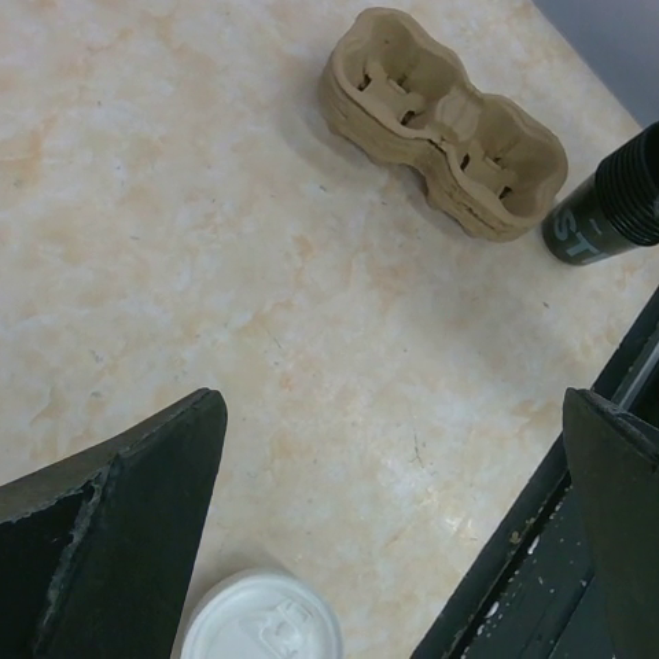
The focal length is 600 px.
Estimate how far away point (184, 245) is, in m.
0.445
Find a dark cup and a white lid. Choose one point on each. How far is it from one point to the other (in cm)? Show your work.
Dark cup: pixel (602, 223), depth ~ 50.7 cm
White lid: pixel (262, 618), depth ~ 35.5 cm
Difference across the image ~ 36.9 cm
Depth difference = 50.7 - 35.5 = 15.2 cm
Straight-line distance = sqrt(difference across the image**2 + depth difference**2) = sqrt(36.9**2 + 15.2**2) = 39.9 cm
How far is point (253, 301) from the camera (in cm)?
45.6
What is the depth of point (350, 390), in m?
0.469
